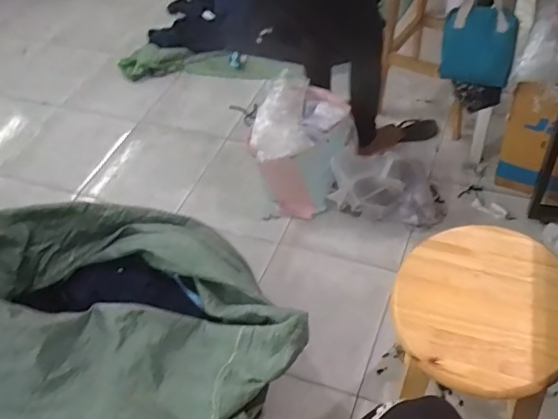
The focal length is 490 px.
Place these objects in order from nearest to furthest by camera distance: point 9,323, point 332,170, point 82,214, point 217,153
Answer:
point 9,323 < point 82,214 < point 332,170 < point 217,153

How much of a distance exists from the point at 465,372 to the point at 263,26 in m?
1.79

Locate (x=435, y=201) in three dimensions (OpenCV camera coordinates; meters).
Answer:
(0.536, -0.028, 1.599)

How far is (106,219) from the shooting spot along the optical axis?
131.3 centimetres

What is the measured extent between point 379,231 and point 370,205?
0.301 feet

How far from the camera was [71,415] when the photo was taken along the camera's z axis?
3.262 ft

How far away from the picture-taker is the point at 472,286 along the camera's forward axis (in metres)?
0.73

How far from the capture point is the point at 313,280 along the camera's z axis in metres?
1.55

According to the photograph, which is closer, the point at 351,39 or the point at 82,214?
the point at 82,214

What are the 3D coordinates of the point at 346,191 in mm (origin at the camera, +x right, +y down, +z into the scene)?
(216, -54, 1513)

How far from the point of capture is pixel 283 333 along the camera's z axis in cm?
101.6

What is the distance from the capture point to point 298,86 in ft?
5.31

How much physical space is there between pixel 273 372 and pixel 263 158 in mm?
686

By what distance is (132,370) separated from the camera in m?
1.06

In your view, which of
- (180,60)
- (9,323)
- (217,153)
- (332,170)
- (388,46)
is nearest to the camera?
(9,323)

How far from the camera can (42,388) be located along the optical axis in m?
1.01

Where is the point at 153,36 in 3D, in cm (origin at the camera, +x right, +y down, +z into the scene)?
(-53.9, -76.5, 236.5)

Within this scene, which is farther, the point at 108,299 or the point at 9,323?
the point at 108,299

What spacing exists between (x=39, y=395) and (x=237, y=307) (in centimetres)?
41.2

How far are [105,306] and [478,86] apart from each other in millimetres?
1092

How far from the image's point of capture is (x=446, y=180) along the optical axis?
5.389 feet

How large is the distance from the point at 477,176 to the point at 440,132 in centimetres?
25.6

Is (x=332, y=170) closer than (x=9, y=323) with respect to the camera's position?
No
